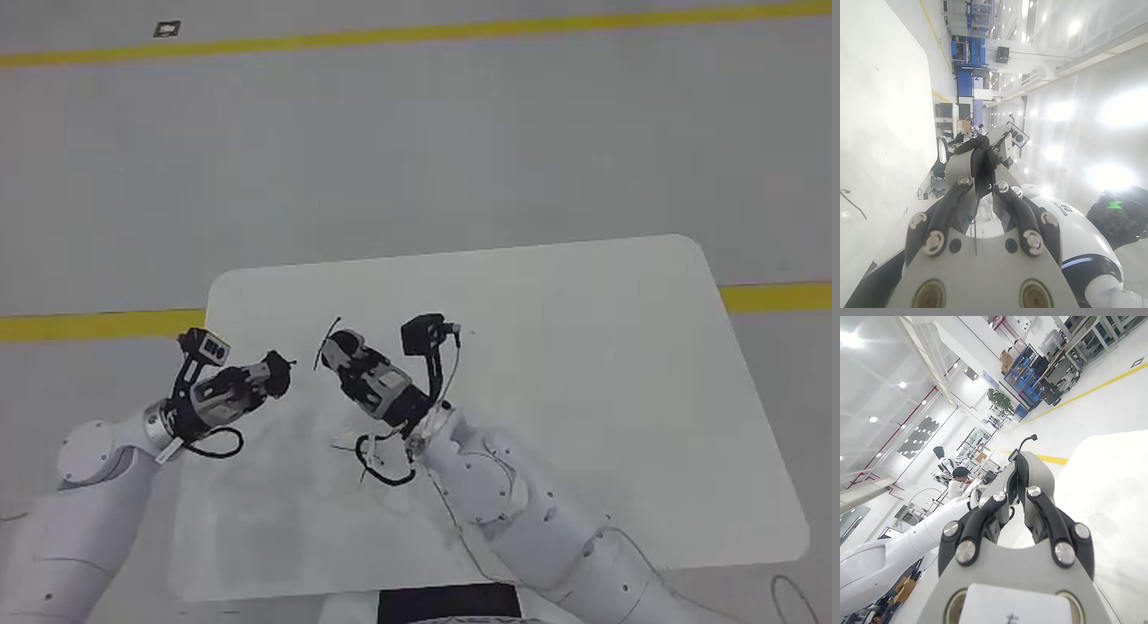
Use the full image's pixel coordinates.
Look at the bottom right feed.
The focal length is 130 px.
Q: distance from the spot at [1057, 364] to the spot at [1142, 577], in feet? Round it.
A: 14 feet
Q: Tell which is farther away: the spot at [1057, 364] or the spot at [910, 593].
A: the spot at [910, 593]
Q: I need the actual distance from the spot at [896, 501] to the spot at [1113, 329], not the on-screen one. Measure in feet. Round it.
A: 29 feet
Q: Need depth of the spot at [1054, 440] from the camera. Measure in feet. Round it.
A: 7 feet
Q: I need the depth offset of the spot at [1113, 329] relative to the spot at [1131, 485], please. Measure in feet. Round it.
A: 6 feet
